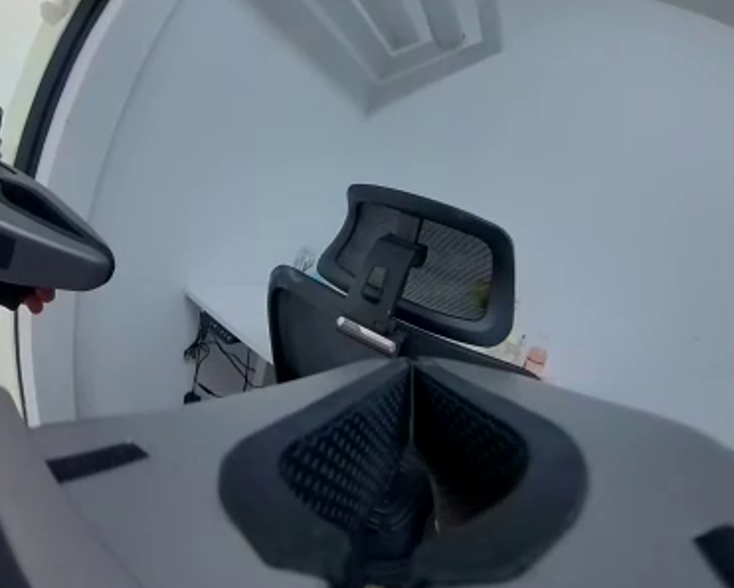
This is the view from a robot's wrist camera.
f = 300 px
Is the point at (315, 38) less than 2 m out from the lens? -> yes
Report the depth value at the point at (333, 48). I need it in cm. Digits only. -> 88.2
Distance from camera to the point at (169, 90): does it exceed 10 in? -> yes
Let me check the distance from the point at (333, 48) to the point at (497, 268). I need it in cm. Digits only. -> 105.5
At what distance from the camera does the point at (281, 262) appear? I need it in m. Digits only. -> 1.194
